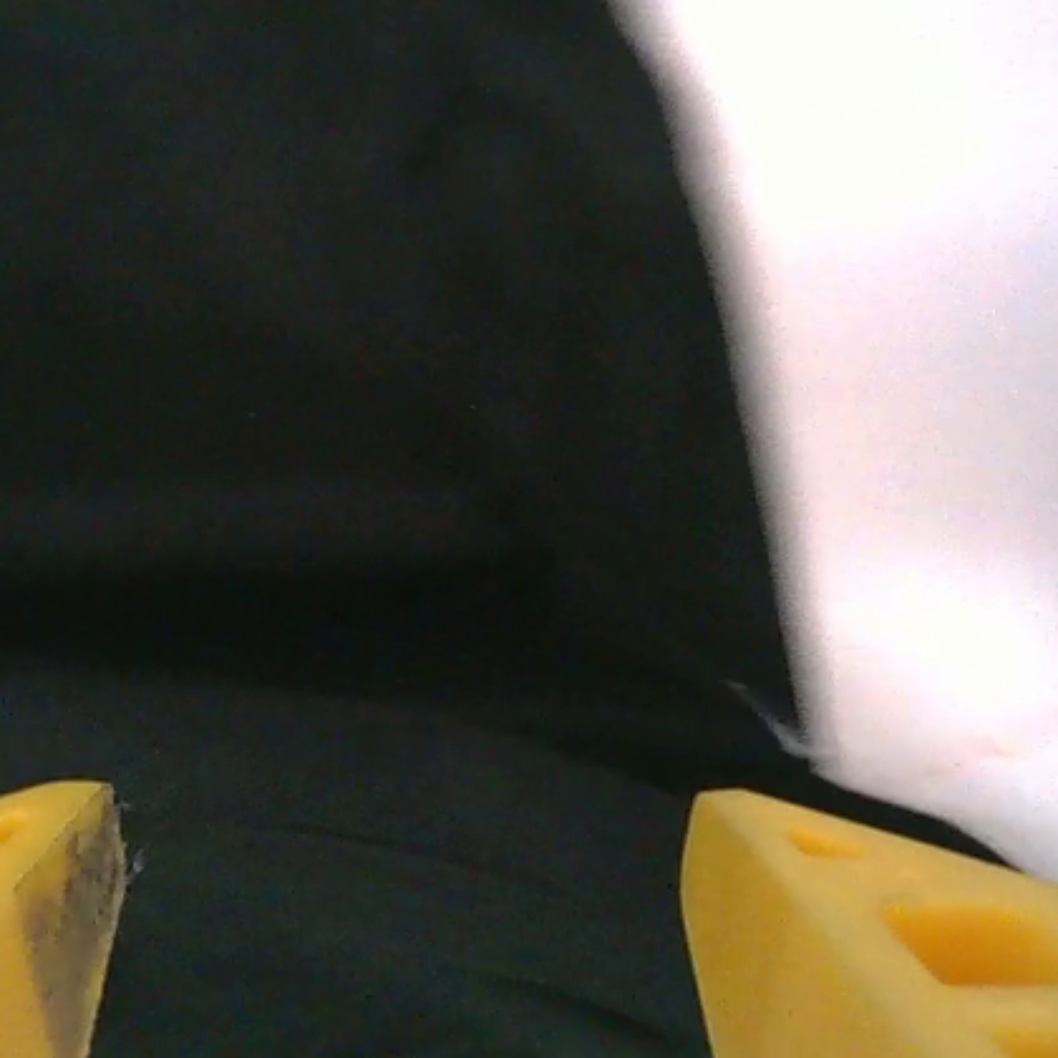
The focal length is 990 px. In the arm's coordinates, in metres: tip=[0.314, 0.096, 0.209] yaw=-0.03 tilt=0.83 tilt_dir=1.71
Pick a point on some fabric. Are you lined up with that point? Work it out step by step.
Fabric: at (157, 366)
Going straight down, the gripper lands at: (523, 839)
Gap right in the image ≈ -0.117 m
Gap up in the image ≈ 0.150 m
Image right, in the arm's axes = (cos(yaw), sin(yaw)) = (cos(-0.03), sin(-0.03)) = (1.000, -0.030)
Image up, in the arm's axes = (-sin(yaw), cos(yaw)) = (0.030, 1.000)
Move = gap right × image right + gap up × image up = -0.117 × (1.000, -0.030) + 0.150 × (0.030, 1.000) = (-0.113, 0.154) m
Goal = tip + move = (0.314, 0.096) + (-0.113, 0.154) = (0.201, 0.250) m
Length of the move = √((-0.113)² + 0.154²) = 0.191 m
Lined up (within 0.02 m)? 0.191 ≥ 0.02, so no
